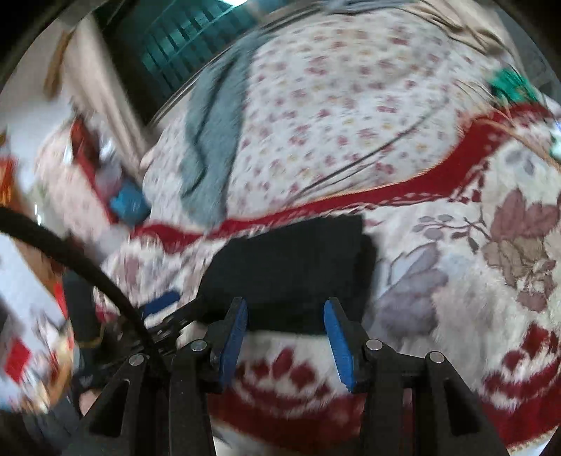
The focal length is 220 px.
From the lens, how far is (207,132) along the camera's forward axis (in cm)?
64.5

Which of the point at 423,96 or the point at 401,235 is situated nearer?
the point at 401,235

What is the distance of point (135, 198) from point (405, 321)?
1.420 metres

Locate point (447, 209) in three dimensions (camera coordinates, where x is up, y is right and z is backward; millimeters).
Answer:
(64, 271, -275)

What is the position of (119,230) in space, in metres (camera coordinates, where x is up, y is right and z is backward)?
(0.148, -1.291, -1.358)

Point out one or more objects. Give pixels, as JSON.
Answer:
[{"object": "pants", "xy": [291, 266]}]

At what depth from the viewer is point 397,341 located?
0.166m

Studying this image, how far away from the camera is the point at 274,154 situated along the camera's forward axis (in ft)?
1.864

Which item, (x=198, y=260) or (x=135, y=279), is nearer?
(x=198, y=260)

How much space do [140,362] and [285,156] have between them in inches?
22.64

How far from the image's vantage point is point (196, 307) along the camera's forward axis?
0.663ft

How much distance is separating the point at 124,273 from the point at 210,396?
0.643m

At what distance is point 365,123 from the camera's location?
43.3cm

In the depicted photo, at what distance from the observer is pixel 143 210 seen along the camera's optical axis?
1151mm

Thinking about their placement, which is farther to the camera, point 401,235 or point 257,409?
point 401,235

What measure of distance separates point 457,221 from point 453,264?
107mm

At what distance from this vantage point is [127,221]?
1140mm

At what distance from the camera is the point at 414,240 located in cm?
24.9
